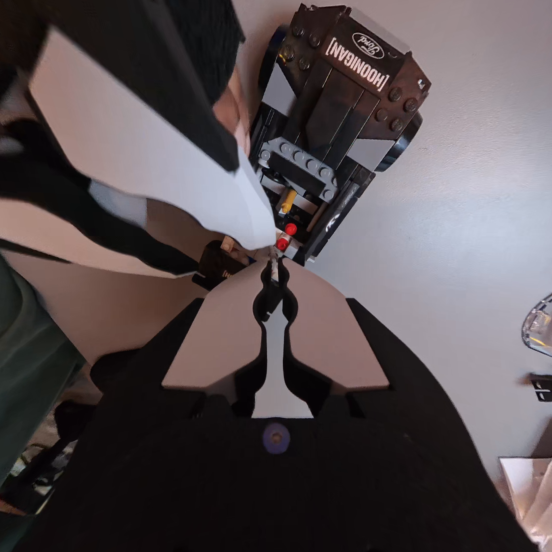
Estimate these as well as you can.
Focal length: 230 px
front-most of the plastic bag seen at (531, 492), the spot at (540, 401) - The spot at (540, 401)
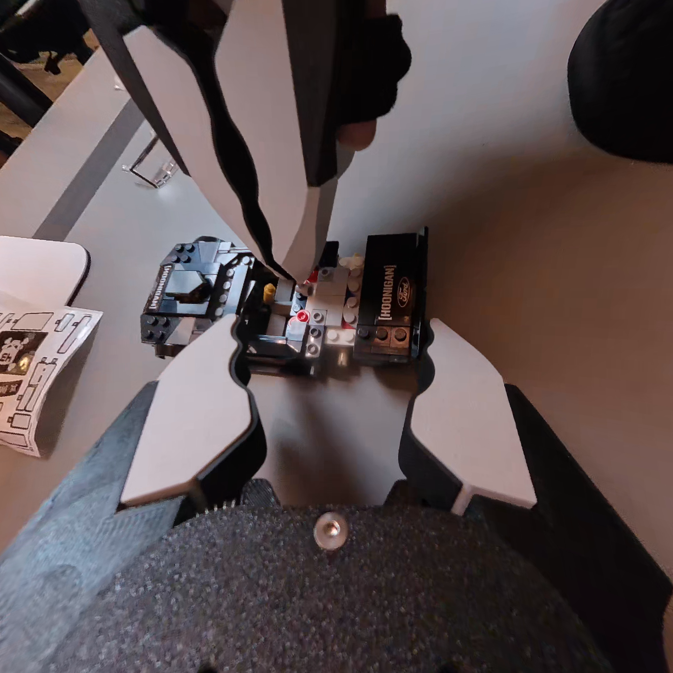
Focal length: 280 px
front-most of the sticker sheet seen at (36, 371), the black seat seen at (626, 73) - The black seat
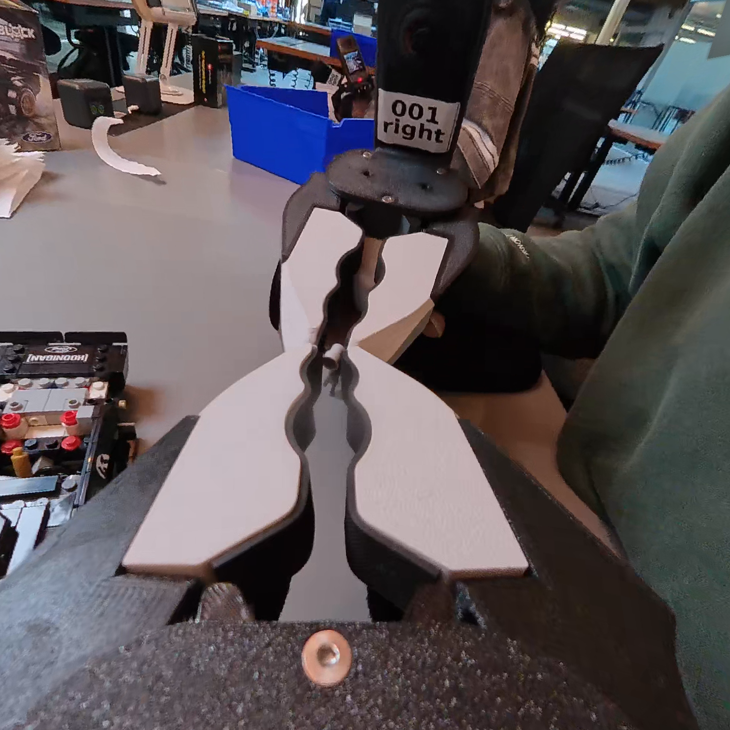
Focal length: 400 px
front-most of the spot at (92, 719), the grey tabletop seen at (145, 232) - The spot at (92, 719)
